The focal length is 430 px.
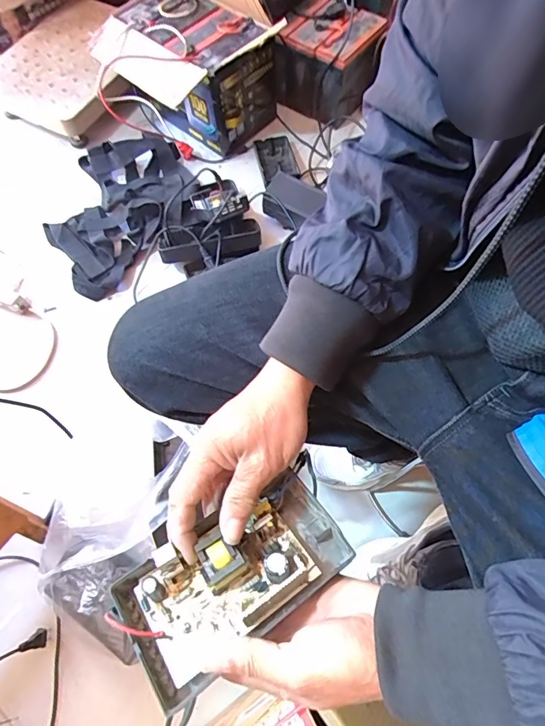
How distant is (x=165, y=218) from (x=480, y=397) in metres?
0.744

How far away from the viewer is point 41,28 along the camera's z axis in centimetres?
104.0

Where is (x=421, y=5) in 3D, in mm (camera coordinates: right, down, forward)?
(88, -210, 256)

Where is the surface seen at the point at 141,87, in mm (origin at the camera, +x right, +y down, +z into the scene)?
(-276, -579, 914)

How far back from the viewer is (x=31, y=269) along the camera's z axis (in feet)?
2.951

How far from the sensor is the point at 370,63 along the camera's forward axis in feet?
3.310

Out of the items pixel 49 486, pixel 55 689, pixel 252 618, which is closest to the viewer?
pixel 252 618

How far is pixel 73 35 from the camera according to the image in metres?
1.052

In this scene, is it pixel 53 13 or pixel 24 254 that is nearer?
pixel 24 254

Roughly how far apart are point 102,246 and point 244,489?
74.3 centimetres

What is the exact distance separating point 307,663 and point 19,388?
75.5 cm

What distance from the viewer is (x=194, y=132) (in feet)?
3.491

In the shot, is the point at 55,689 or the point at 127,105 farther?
the point at 127,105

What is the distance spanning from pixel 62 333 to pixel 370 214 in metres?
0.736

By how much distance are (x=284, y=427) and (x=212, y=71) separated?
33.71 inches

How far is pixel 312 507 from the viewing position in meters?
0.364

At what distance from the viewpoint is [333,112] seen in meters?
1.033

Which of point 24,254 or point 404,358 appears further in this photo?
point 24,254

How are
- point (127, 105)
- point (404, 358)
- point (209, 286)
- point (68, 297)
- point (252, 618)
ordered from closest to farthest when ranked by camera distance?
point (252, 618)
point (404, 358)
point (209, 286)
point (68, 297)
point (127, 105)

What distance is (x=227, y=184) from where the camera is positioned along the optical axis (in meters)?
0.994

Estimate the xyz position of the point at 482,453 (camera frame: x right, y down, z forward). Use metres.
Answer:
(0.162, 0.070, 0.336)

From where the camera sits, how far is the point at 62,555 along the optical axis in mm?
635

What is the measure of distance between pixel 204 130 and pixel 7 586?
100.6 centimetres
